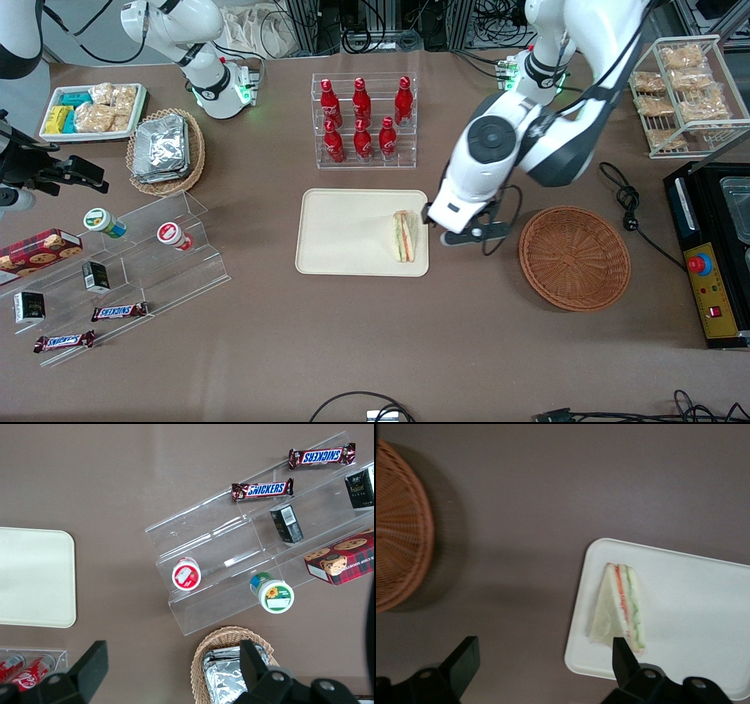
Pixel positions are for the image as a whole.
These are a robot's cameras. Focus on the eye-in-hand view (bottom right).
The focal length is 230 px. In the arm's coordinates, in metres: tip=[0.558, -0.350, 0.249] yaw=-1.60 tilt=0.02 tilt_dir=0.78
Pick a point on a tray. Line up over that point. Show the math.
Tray: at (692, 616)
Going straight down, the gripper lands at: (558, 575)
Offset right in the picture ≈ 0.245 m
Offset up in the picture ≈ -0.080 m
Picture right, in the arm's axes = (cos(yaw), sin(yaw)) = (cos(-1.60), sin(-1.60)) = (-0.029, -1.000)
Picture up, in the arm's axes = (-sin(yaw), cos(yaw)) = (1.000, -0.029)
Move = offset right · picture right + offset up · picture up = 0.245 · (-0.029, -1.000) + (-0.080) · (1.000, -0.029) = (-0.087, -0.243) m
Goal = tip + move = (0.558, -0.350) + (-0.087, -0.243) = (0.471, -0.593) m
Length of the move = √((-0.087)² + (-0.243)²) = 0.258 m
Lined up already (within 0.02 m)? 0.258 ≥ 0.02, so no
